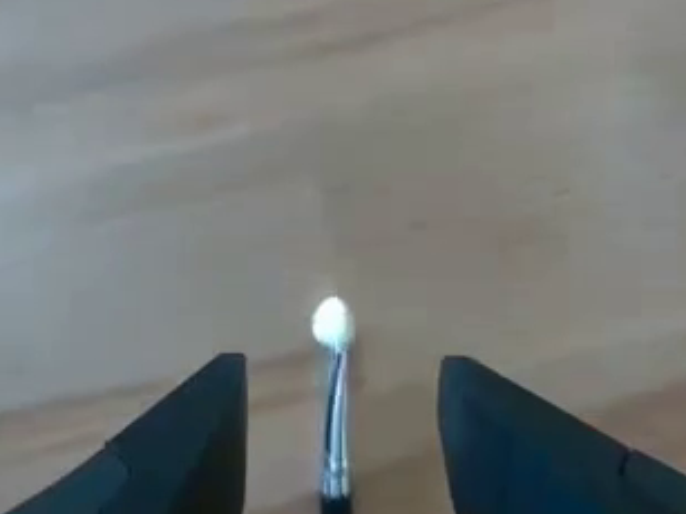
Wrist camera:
What is the distance between the camera and the brush seen at column 331, row 445 in inches?
5.6 in
Of the spot at pixel column 269, row 175 and the spot at pixel column 79, row 503, which sits deeper in the scene?
The spot at pixel column 269, row 175
How far is the brush seen at column 331, row 445 from the spot at pixel column 246, row 34 in inches?
3.1 in
What distance separates the spot at pixel column 86, row 68 from the camera in inches?
4.8 in
distance camera the spot at pixel column 470, row 108
In inches, please.
5.1 in
Depth reading at the spot at pixel column 16, row 396 in inches?
5.3 in
